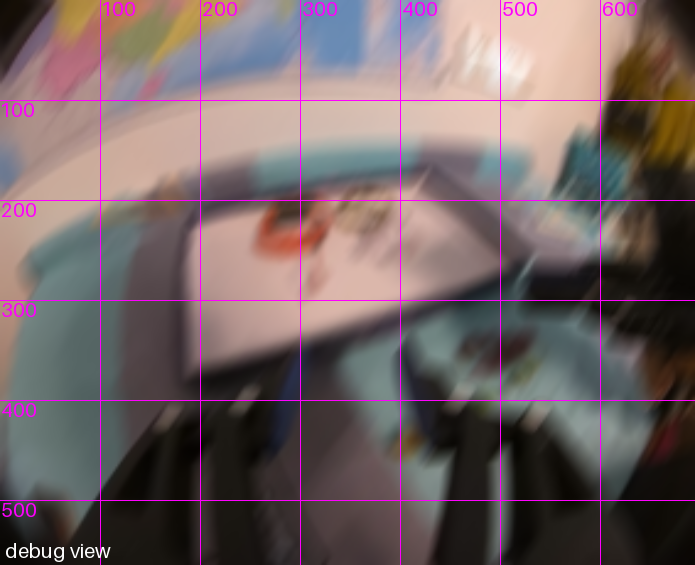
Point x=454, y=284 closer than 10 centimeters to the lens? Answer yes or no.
No
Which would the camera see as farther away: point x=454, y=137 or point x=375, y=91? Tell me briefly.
Point x=454, y=137, it's more distant.
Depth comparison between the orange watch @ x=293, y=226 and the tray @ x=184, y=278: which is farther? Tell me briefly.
The orange watch is the farther one.
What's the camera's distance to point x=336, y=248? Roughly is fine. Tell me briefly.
Maybe 25 centimeters.
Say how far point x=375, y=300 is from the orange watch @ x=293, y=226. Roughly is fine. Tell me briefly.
The distance is about 12 centimeters.
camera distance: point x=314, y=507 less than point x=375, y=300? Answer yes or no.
Yes
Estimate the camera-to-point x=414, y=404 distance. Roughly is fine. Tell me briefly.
9 centimeters, roughly.
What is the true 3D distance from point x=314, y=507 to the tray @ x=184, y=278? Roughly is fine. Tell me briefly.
roughly 19 centimeters
